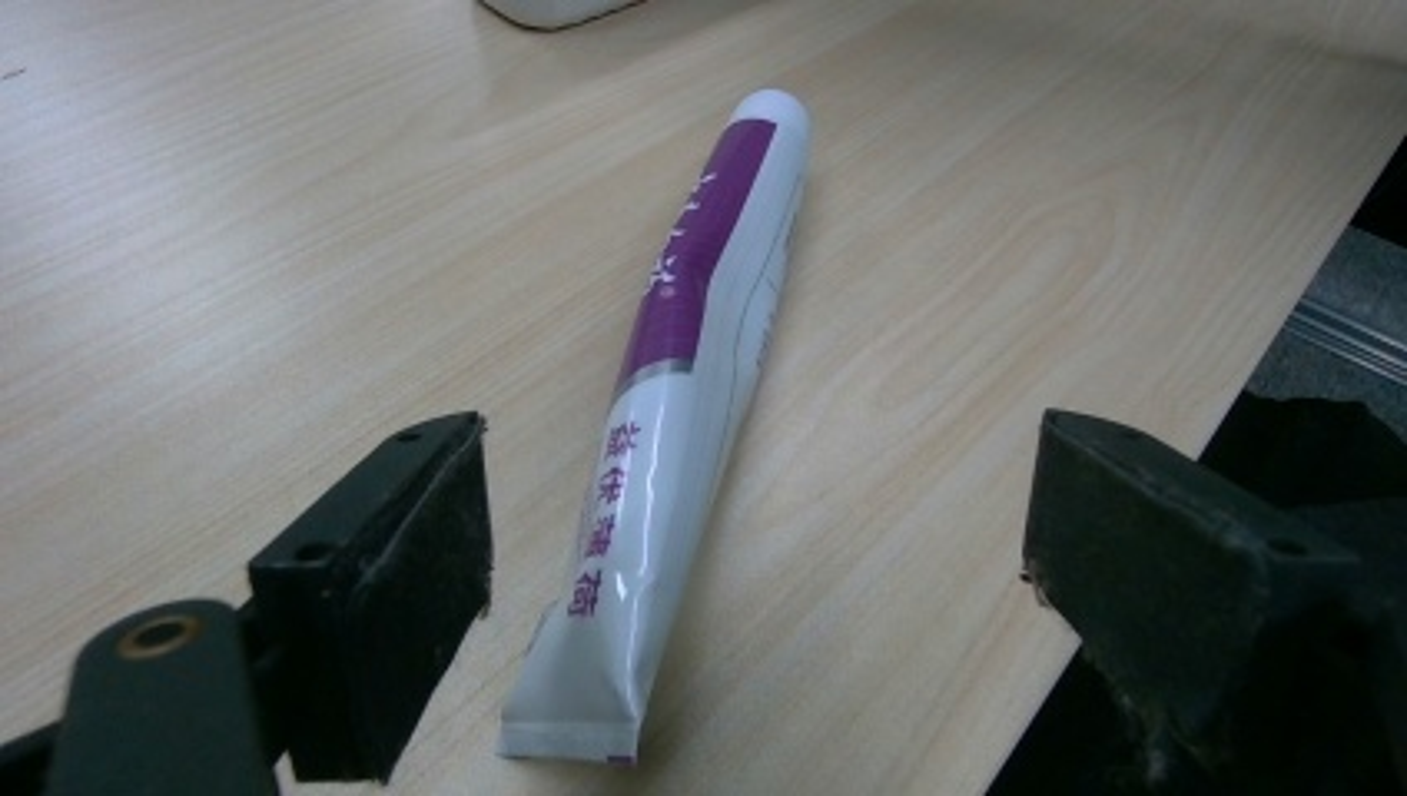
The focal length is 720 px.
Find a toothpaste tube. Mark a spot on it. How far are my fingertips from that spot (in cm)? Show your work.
Where the fingertips would meet: pixel (768, 439), depth ≈ 11.2 cm
Toothpaste tube: pixel (572, 711), depth ≈ 11.8 cm
Ahead = object depth − fingertip depth = 11.8 − 11.2 = 0.6 cm
Right of the fingertips ≈ -3.2 cm
Down from the fingertips ≈ 4.5 cm
Straight-line distance = √(ahead² + right² + down²) = √(0.6² + (-3.2)² + 4.5²) = 5.6 cm
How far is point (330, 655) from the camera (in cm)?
6.3
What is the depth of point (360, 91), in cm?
26.8
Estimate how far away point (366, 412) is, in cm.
17.7
